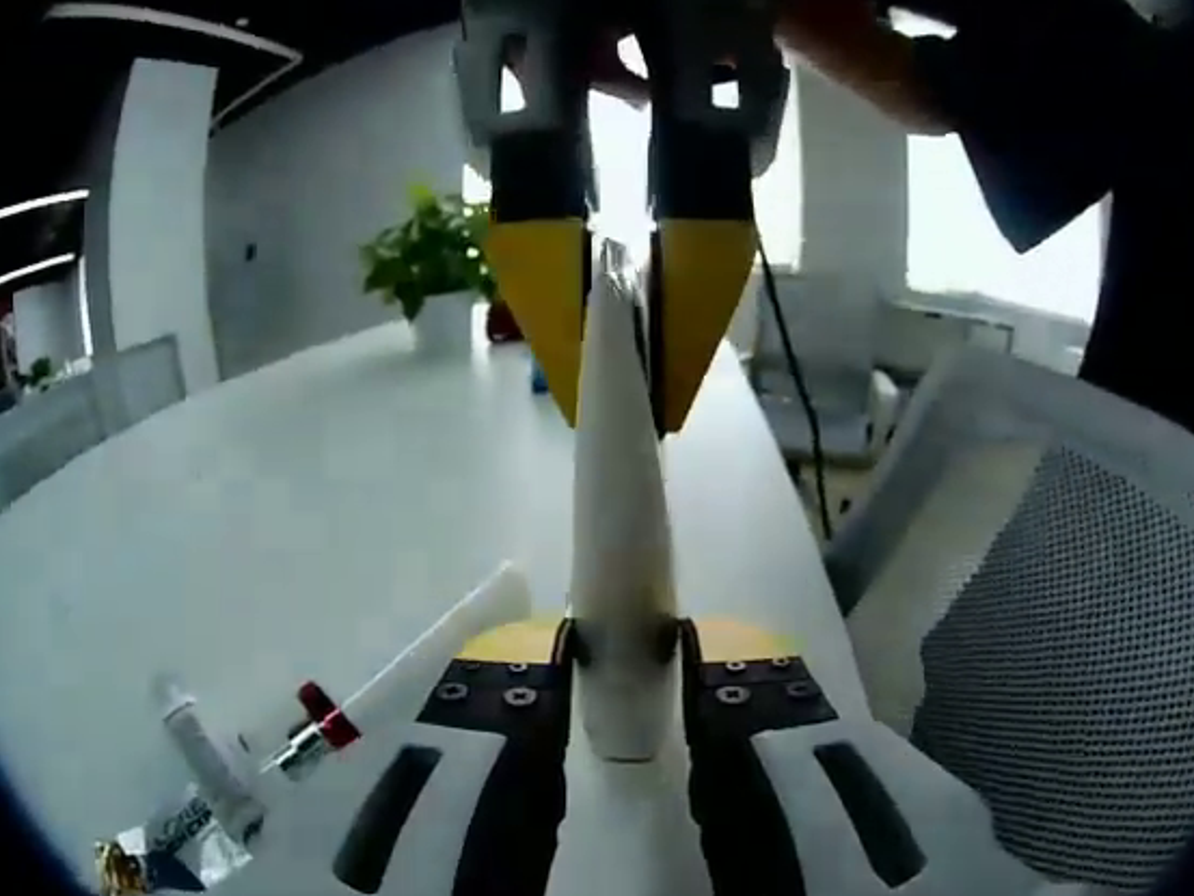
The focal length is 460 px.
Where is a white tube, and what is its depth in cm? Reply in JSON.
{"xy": [620, 573], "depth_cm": 9.3}
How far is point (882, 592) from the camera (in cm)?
22.7
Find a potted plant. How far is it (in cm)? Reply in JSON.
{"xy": [424, 264], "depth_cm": 80.4}
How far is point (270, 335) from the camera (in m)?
2.259
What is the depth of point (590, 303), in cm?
8.4
